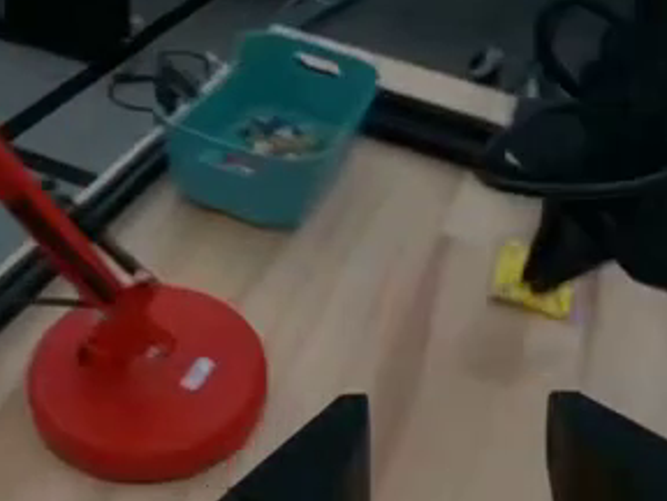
When the spot at pixel (10, 462) and the spot at pixel (519, 286) are compared by camera distance, the farther is the spot at pixel (519, 286).
The camera sees the spot at pixel (267, 93) at a depth of 75.0 cm.
The spot at pixel (538, 209) sits 71.4 cm from the camera.
The range from the camera to the spot at pixel (610, 381) is 55.2 cm.
Taking depth into account, the spot at pixel (413, 349) and the spot at pixel (10, 462) are 27.6 cm apart.
The range from the camera to the spot at pixel (413, 349) is 55.2 cm.
Between the spot at pixel (519, 286) and the spot at pixel (538, 209), the distance is 12.5 cm.
